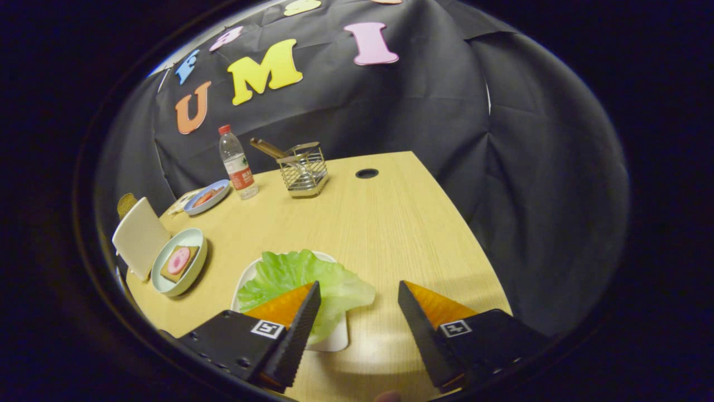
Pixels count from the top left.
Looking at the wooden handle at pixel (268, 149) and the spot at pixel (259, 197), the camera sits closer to the wooden handle at pixel (268, 149).
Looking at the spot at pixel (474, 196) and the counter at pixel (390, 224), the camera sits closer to the counter at pixel (390, 224).
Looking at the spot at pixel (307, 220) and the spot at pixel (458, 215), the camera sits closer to the spot at pixel (458, 215).
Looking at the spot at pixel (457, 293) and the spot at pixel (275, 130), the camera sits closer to the spot at pixel (457, 293).
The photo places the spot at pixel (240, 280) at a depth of 168 mm.
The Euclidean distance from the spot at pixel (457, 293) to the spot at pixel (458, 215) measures 147 mm.
